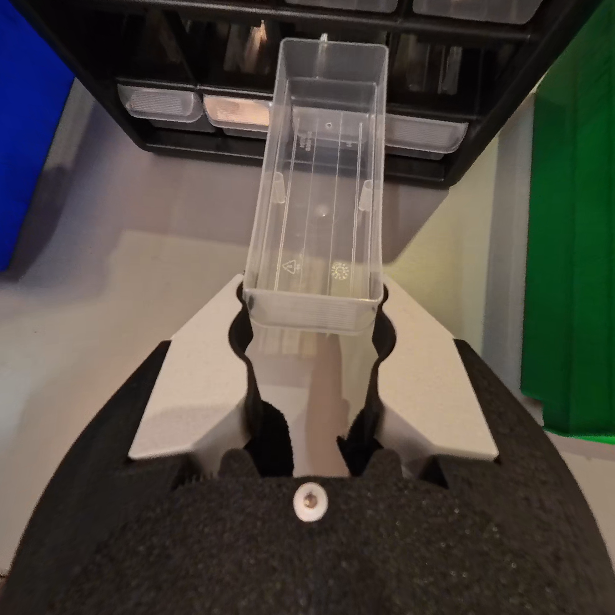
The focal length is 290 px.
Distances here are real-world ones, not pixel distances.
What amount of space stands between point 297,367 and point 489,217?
7.81 inches

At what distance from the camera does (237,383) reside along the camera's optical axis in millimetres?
77

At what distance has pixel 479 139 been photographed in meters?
0.176

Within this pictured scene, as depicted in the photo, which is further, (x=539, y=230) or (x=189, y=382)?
(x=539, y=230)

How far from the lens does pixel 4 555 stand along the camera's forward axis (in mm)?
210

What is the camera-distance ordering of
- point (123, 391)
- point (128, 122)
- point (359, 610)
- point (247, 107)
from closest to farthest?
1. point (359, 610)
2. point (123, 391)
3. point (247, 107)
4. point (128, 122)

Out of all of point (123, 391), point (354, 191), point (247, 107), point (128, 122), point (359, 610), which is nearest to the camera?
point (359, 610)

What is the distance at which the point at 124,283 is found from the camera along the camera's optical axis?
238 mm

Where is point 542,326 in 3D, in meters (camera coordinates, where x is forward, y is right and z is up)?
(0.192, 0.161, -0.013)

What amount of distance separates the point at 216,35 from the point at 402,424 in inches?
10.09

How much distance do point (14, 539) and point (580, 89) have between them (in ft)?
1.639

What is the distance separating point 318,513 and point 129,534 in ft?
0.101

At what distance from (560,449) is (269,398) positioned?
0.213 meters

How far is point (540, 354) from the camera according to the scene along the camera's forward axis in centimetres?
19.0

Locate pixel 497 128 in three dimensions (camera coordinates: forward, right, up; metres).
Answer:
(0.166, 0.114, 0.107)

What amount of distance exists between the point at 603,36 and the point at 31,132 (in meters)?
0.418

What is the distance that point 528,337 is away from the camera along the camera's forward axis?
20.7 centimetres

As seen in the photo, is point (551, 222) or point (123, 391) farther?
point (551, 222)

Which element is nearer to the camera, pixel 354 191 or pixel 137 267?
pixel 354 191

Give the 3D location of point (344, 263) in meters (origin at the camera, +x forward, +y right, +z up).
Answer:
(0.159, 0.021, 0.025)

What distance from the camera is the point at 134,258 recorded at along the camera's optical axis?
0.241 metres

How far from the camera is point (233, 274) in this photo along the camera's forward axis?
235 millimetres

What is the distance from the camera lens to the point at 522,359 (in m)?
0.211
